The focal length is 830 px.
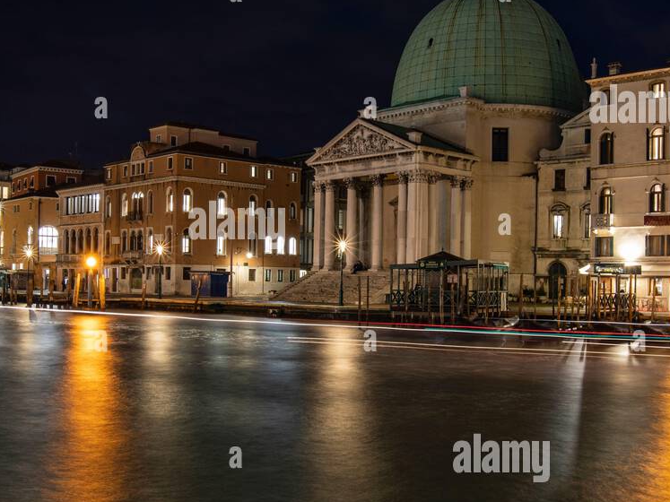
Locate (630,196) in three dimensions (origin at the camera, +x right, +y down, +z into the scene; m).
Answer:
(19.82, -3.65, 59.22)

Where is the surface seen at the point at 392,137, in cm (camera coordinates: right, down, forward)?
(481, -970, 7247)

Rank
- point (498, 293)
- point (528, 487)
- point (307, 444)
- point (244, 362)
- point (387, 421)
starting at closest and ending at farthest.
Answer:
point (528, 487), point (307, 444), point (387, 421), point (244, 362), point (498, 293)

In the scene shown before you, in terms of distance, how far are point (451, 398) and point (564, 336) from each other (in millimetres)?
22679

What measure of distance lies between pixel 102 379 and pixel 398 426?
8.09 m

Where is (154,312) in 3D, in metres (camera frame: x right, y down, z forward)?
(-12.04, 4.11, 54.55)

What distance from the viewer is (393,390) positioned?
1793 cm

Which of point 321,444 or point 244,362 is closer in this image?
point 321,444

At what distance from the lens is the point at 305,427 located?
13.1 metres

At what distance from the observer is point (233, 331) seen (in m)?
37.7

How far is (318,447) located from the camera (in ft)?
37.6

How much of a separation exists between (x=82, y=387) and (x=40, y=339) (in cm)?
1487

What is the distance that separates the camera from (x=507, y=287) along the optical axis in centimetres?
7286

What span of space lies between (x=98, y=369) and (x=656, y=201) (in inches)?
1839

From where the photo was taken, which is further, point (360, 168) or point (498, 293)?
point (360, 168)

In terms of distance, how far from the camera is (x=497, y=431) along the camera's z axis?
13106mm

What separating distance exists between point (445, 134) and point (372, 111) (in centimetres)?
724

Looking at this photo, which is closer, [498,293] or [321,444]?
[321,444]

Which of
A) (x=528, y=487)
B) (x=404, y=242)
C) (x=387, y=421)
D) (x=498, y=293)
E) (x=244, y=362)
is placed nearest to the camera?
(x=528, y=487)

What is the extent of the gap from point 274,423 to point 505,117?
6880cm

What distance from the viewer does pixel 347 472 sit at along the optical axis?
999 centimetres

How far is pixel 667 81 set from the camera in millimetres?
57257

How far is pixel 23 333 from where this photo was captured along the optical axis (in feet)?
110
